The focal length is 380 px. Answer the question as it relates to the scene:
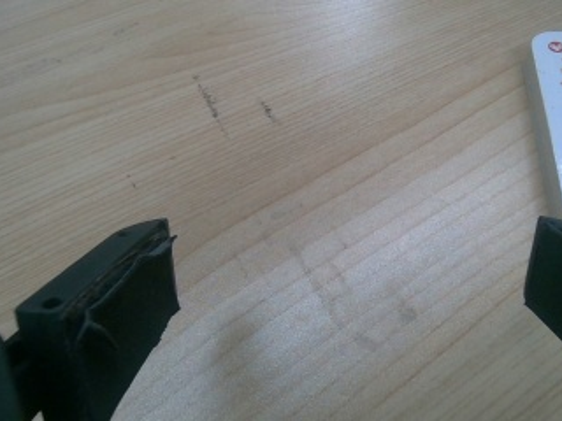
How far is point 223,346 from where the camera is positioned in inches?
4.88

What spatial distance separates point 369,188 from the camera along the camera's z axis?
0.474 feet

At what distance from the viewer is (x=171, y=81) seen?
0.184 meters

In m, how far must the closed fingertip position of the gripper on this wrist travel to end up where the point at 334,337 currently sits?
0.034

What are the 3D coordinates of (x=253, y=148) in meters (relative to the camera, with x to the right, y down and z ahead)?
(-0.011, -0.026, 0.160)

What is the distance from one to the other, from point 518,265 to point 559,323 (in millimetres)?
52

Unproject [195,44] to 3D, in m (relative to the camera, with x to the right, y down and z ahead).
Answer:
(-0.042, -0.084, 0.195)

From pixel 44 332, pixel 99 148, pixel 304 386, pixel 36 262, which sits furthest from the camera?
pixel 99 148

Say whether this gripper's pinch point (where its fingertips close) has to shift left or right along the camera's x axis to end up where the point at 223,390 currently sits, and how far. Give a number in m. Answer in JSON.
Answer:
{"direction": "left", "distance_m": 0.036}

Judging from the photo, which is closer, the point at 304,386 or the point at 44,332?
the point at 44,332

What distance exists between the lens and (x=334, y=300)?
0.414ft

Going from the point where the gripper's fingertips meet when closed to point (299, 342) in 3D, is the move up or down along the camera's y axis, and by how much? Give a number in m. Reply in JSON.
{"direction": "down", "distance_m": 0.035}

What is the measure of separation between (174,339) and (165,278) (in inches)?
1.96

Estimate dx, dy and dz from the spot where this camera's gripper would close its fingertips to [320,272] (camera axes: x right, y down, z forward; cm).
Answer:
(-0.4, 1.4, 1.9)

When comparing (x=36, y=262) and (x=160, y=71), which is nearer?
(x=36, y=262)

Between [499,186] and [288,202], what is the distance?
8.0 centimetres

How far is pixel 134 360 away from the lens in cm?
7.7

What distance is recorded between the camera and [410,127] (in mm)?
156

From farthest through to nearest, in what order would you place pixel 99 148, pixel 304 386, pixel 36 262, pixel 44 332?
pixel 99 148
pixel 36 262
pixel 304 386
pixel 44 332

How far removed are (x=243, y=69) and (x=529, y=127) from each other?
129 mm

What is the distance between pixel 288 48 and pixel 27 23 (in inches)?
5.78

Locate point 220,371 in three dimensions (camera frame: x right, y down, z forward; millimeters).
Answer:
(-19, 50, 121)

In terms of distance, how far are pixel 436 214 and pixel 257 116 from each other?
8.6 cm

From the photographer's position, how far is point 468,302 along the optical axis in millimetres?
120

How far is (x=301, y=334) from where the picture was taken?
0.123 m

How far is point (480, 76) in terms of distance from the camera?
16.5cm
